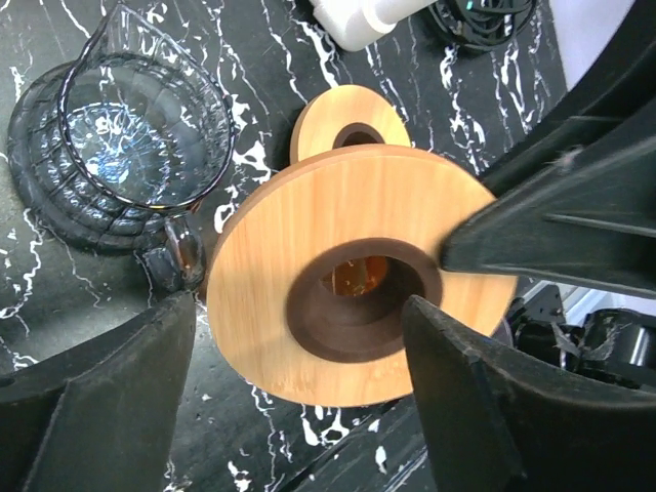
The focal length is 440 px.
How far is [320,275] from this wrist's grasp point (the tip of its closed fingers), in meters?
0.013

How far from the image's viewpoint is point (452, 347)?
4.02 inches

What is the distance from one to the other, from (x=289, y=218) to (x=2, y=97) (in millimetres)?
202

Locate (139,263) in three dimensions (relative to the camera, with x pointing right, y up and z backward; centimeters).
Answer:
(-11.9, -1.1, -27.4)

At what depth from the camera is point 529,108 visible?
0.553 m

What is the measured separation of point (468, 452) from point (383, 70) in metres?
0.373

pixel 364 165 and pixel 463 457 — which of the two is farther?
pixel 364 165

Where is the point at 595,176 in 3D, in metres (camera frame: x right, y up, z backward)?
(0.083, 0.021, -0.142)

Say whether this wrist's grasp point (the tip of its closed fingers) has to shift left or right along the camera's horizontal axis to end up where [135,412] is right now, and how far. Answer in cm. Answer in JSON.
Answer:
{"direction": "left", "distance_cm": 3.3}

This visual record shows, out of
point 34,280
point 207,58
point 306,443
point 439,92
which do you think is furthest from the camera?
point 439,92

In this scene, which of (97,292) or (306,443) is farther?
(306,443)

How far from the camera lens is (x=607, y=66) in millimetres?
156

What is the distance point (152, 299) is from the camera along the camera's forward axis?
0.913 feet

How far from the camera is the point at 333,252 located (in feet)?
0.496

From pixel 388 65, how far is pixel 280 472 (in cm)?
35.8

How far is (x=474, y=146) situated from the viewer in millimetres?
483

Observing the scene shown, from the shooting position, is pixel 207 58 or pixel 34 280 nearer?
pixel 34 280

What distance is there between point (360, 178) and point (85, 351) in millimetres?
90

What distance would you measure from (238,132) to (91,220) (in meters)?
0.133

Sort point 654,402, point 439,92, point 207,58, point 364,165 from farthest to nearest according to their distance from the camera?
1. point 439,92
2. point 207,58
3. point 364,165
4. point 654,402

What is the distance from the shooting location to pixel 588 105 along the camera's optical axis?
0.155m

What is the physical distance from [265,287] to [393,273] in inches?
2.10

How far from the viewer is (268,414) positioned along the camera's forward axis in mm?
327

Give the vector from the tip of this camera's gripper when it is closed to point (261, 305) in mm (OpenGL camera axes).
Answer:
(-13, -2, -9)

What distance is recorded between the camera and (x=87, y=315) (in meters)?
0.255

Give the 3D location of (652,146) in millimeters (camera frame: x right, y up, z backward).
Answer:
(95, 29, -134)

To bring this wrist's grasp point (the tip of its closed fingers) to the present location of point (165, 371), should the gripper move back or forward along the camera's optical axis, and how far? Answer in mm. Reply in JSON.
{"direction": "back", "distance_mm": 31}
